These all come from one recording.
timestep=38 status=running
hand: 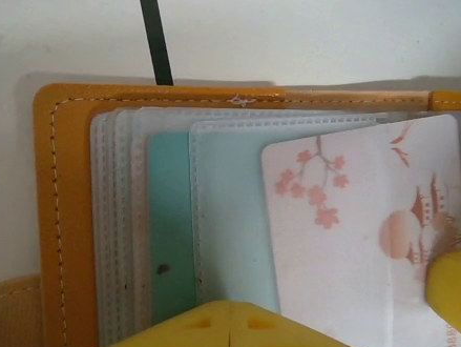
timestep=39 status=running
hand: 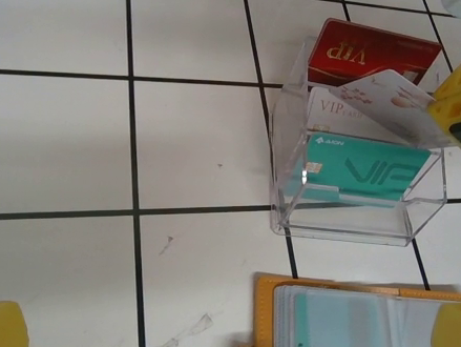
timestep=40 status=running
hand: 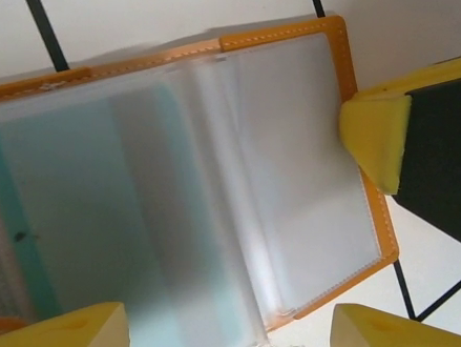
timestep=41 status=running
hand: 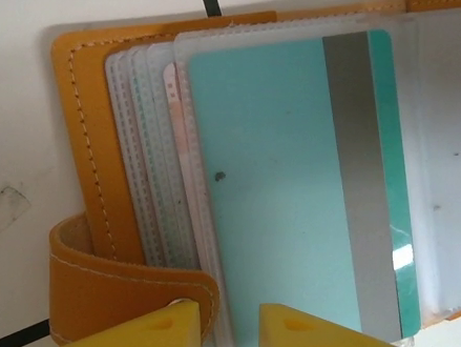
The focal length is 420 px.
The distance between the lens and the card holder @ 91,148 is 95 mm.
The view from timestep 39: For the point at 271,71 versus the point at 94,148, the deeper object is the point at 271,71.
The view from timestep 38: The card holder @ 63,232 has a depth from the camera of 86 mm.
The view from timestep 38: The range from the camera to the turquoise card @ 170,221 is 89 mm.
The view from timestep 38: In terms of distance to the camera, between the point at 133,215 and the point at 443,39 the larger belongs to the point at 443,39.
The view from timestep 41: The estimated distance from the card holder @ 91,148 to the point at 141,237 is 24 mm.
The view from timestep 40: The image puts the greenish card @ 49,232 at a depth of 110 mm.
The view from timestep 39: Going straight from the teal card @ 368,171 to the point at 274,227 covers 72 mm.
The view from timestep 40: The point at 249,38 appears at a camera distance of 146 mm.
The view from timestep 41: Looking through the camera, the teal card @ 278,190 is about 104 mm away.
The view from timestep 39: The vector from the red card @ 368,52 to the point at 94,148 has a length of 192 mm.
